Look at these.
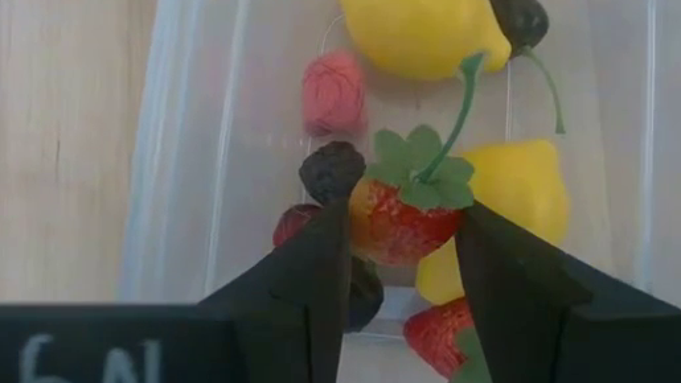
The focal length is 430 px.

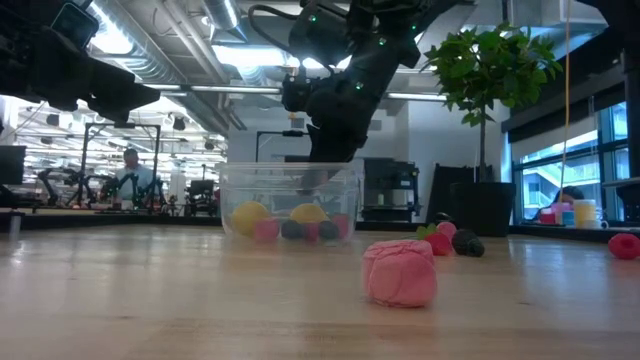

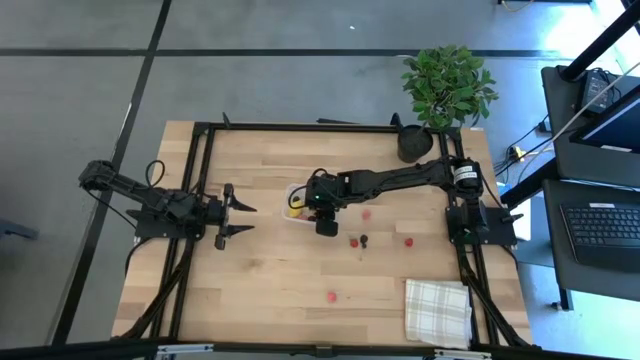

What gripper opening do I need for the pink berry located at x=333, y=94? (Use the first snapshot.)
About 2.1 cm

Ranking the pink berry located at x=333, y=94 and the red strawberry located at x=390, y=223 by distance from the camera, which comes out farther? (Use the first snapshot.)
The pink berry

